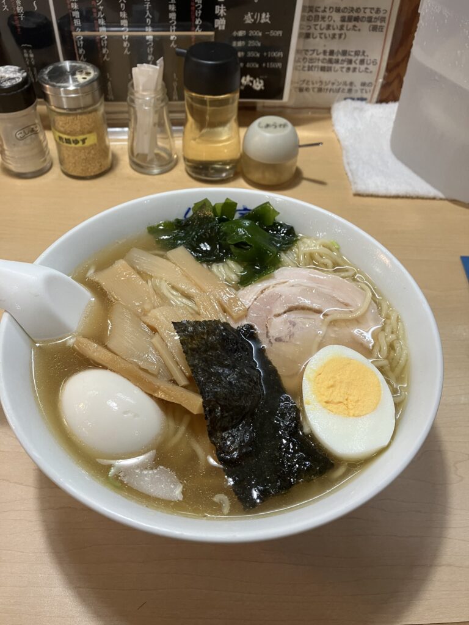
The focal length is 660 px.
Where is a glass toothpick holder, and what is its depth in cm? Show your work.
Pixel: (150, 132)
Edges: (146, 91), (154, 174)
Span in pixels = √((154 − 146)² + (174 − 91)²) = 83 px
True span ≈ 8.0 cm
Distance from the camera = focal length × true span ÷ span in pixels = 660 × 8.0 ÷ 83 = 63.6 cm
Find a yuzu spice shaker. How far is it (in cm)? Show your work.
Pixel: (77, 117)
Edges: (65, 60), (90, 177)
Span in pixels = √((90 − 65)² + (177 − 60)²) = 120 px
True span ≈ 10.8 cm
Distance from the camera = focal length × true span ÷ span in pixels = 660 × 10.8 ÷ 120 = 59.4 cm
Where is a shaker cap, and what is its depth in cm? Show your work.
Pixel: (71, 84)
Edges: (39, 80), (100, 88)
Span in pixels = √((100 − 39)² + (88 − 80)²) = 62 px
True span ≈ 5.5 cm
Distance from the camera = focal length × true span ÷ span in pixels = 660 × 5.5 ÷ 62 = 58.5 cm
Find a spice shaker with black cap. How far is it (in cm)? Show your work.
Pixel: (211, 110)
Edges: (210, 41), (211, 180)
Span in pixels = √((211 − 210)² + (180 − 41)²) = 139 px
True span ≈ 12.8 cm
Distance from the camera = focal length × true span ÷ span in pixels = 660 × 12.8 ÷ 139 = 60.8 cm
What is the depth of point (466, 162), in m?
0.608
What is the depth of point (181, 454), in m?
0.437
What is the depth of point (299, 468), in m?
0.423
